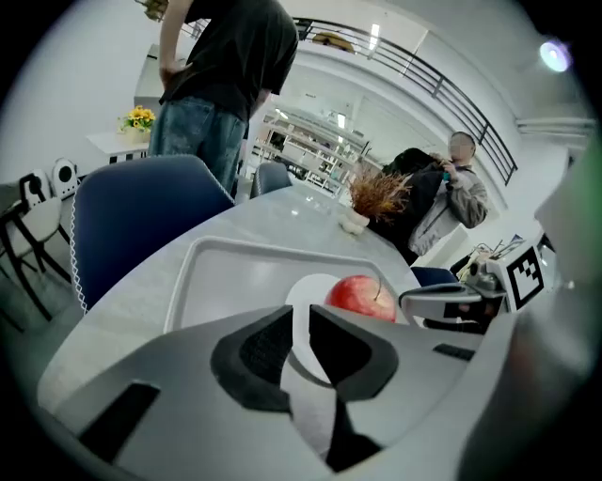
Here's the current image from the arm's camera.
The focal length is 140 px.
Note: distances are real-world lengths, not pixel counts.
Going straight from the spot at (263, 227) to the spot at (369, 141) covers 241.7 cm.
In the depth comparison of the spot at (263, 227) and the spot at (281, 151), the closer one is the spot at (263, 227).
The distance from the spot at (196, 216) to the spot at (281, 151) is 241.8 cm.
Relative to the camera, the spot at (196, 216) is deeper than the spot at (189, 273) by 15.2 cm.
The spot at (393, 187) lies at a distance from the spot at (349, 223) of about 19.3 cm.
Of the two, the spot at (369, 141) and the spot at (393, 187), the one nearest the camera is the spot at (393, 187).
The camera sees the spot at (349, 223) at a depth of 50.1 cm.
